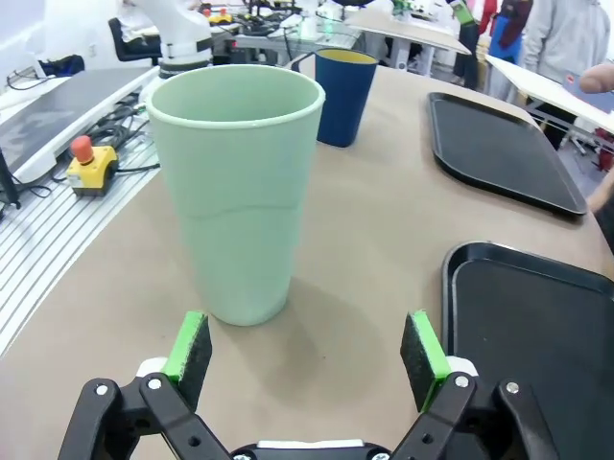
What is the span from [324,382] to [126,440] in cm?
15.4

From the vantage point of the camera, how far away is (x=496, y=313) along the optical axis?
26.4 cm

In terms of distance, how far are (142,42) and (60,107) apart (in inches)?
61.45

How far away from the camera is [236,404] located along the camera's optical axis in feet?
0.66

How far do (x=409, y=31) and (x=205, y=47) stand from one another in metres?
1.28

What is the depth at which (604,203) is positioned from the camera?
0.42 m

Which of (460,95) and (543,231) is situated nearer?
(543,231)

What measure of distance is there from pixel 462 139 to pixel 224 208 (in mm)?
477

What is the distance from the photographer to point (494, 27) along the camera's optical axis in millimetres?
2745

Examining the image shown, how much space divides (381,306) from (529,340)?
136 millimetres

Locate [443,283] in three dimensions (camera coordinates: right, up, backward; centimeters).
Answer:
(11.2, -3.7, -27.1)

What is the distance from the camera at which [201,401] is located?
0.655 ft

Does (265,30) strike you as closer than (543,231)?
No

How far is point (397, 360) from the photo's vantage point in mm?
234

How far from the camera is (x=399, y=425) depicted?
0.649 ft

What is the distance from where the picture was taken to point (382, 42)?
227.4 centimetres

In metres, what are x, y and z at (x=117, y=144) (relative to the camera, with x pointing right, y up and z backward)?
(-0.395, 0.194, -0.628)

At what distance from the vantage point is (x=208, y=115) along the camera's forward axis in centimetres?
19.0

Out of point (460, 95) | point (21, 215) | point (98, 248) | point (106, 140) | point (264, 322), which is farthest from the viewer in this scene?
point (460, 95)

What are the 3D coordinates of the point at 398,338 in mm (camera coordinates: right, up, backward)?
(68, -76, -247)

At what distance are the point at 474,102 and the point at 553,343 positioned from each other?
55.7 cm

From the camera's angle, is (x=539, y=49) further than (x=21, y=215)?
Yes

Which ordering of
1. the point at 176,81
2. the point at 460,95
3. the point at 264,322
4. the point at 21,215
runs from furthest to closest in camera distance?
the point at 460,95 > the point at 21,215 > the point at 264,322 > the point at 176,81
